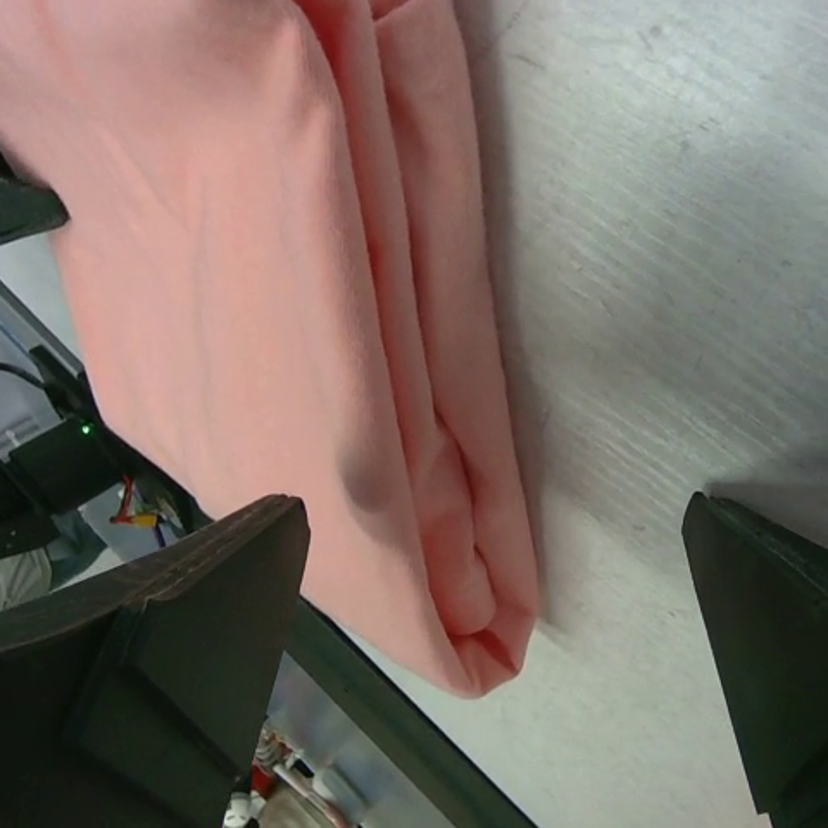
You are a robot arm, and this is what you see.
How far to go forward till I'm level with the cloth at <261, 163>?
4.4cm
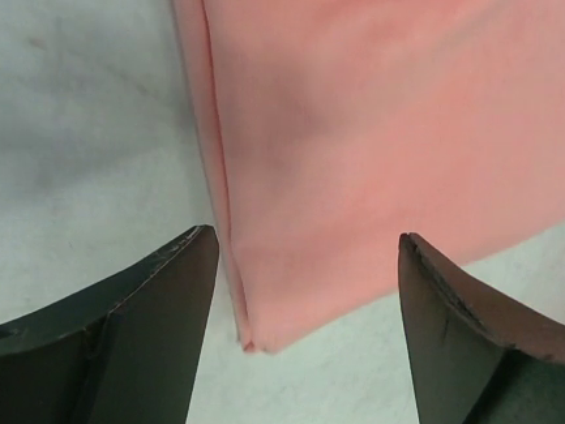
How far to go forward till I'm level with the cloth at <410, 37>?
9.7cm
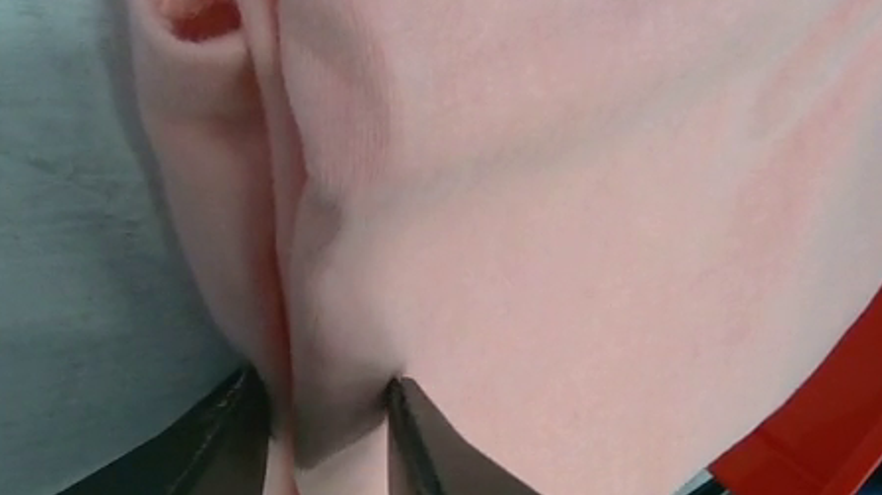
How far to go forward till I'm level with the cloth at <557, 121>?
1.4cm
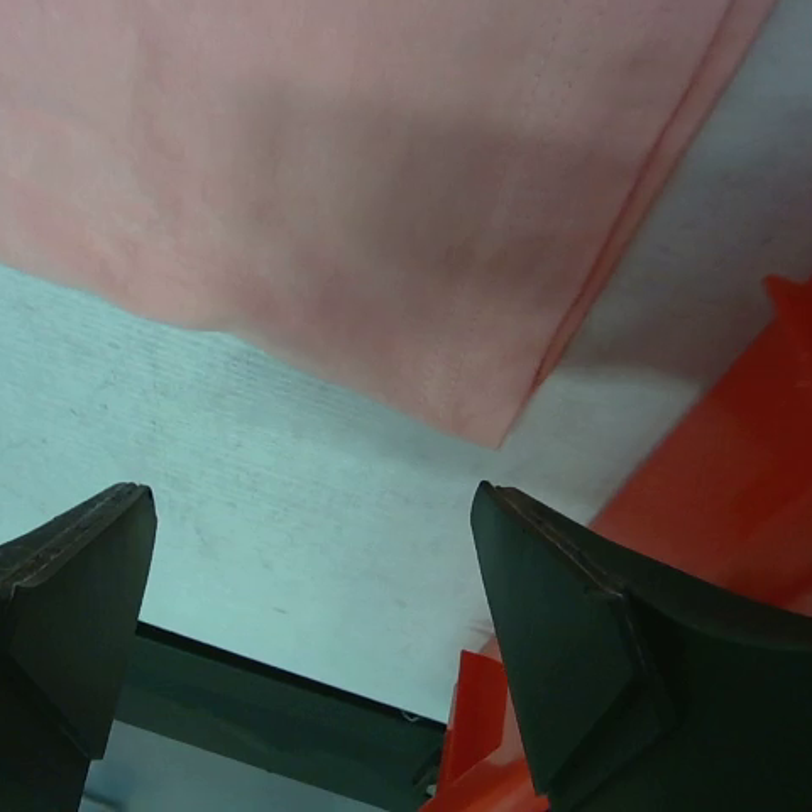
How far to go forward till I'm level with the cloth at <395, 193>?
4.8cm
